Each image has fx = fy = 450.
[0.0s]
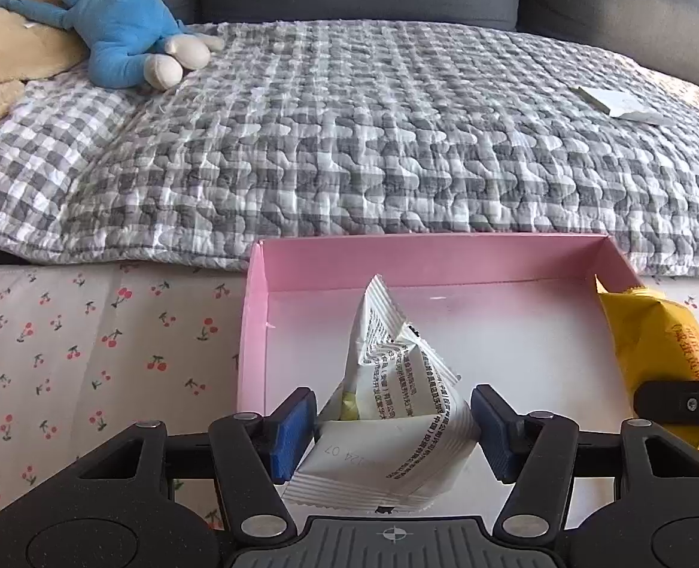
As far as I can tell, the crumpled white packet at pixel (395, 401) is 131 millimeters from the camera.
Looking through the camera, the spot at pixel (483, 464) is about 213 millimeters away.
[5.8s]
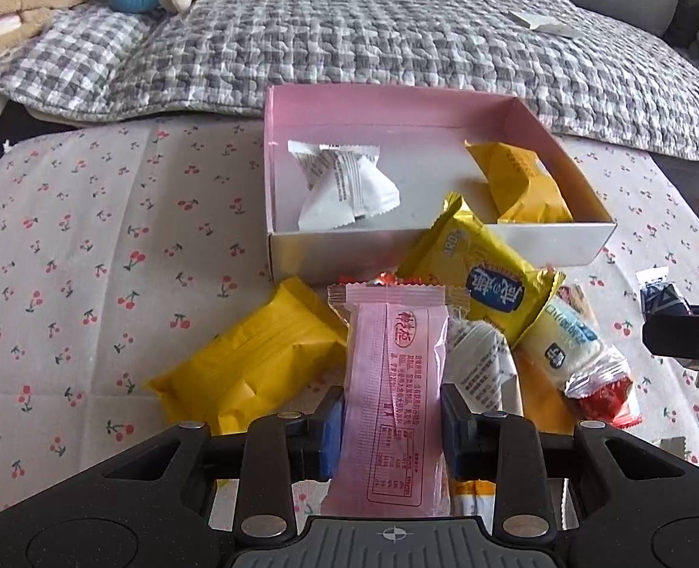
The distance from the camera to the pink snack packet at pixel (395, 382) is 136 millimeters.
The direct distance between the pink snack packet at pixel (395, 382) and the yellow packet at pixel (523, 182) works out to 234 millimeters.
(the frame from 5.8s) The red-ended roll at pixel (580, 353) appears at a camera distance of 220 millimeters.
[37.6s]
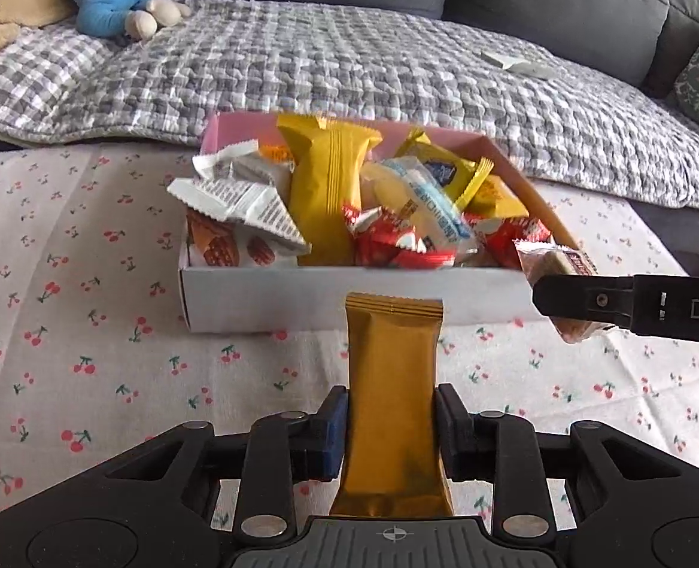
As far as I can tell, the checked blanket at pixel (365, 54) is 462 millimeters from the camera.
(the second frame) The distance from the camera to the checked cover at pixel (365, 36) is 436 millimeters.
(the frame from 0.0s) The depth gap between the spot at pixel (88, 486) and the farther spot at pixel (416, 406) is 64 millimeters.
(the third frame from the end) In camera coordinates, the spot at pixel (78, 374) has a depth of 253 millimeters.
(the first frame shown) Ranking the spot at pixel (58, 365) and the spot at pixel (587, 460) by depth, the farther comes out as the spot at pixel (58, 365).
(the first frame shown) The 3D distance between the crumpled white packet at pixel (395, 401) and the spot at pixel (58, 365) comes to 250 millimeters.
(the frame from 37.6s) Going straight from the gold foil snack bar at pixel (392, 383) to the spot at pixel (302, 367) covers 108 millimeters.
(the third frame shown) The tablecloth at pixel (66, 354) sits 217 millimeters from the camera.
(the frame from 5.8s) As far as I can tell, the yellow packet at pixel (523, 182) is 310 millimeters from the camera.
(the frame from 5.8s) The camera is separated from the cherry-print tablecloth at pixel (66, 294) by 278 millimeters.
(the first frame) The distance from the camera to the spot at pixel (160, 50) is 467 millimeters.
